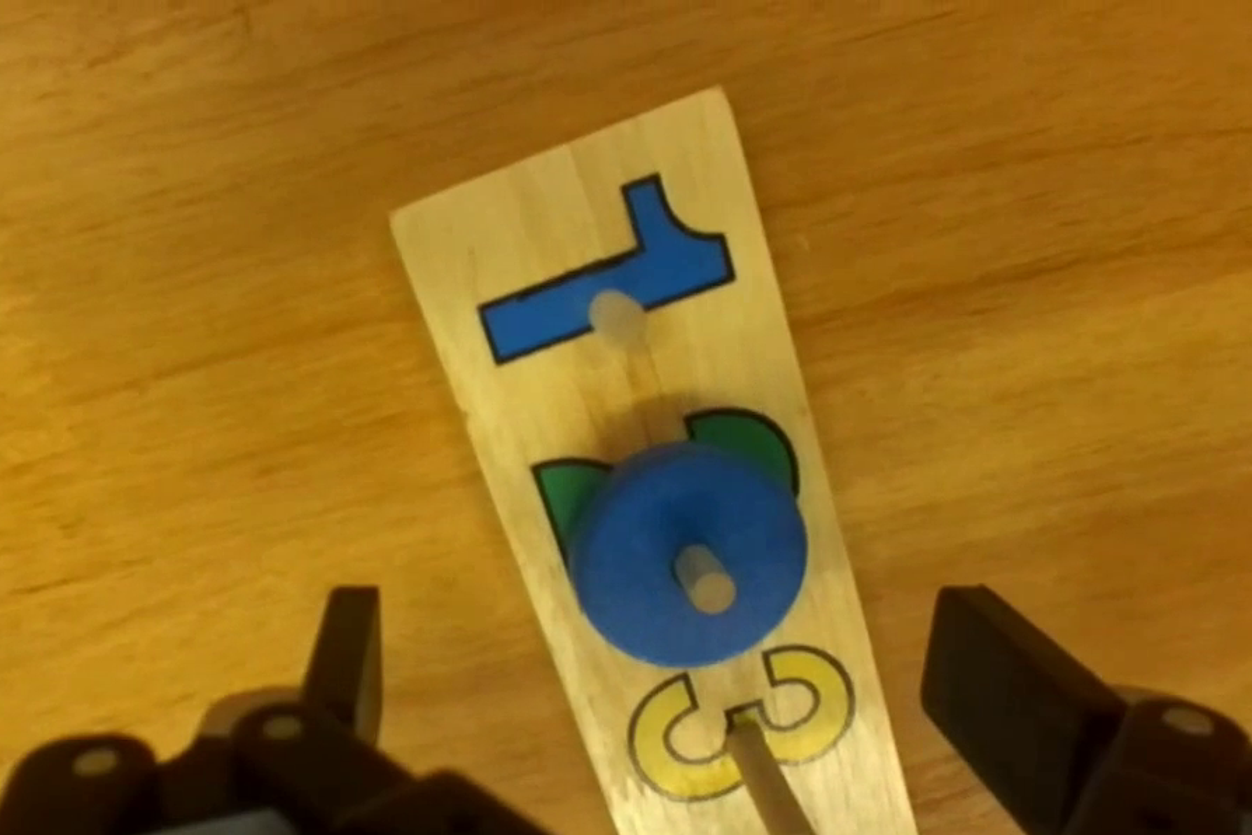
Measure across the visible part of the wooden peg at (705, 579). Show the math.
Physical size ≈ 1.1 cm
Opposite edges: (689, 547), (722, 612)
Size in the image = √((722 - 689)² + (612 - 547)²) = 73 px
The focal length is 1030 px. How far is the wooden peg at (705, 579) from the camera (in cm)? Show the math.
Distance from the camera = focal length · physical size / size in the image = 1030 · 1.1 / 73 = 15.5 cm
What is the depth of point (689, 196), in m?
0.15
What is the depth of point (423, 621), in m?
0.18
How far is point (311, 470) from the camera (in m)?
0.17
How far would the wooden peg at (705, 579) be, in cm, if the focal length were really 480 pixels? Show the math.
Distance from the camera = focal length · physical size / size in the image = 480 · 1.1 / 73 = 7.2 cm
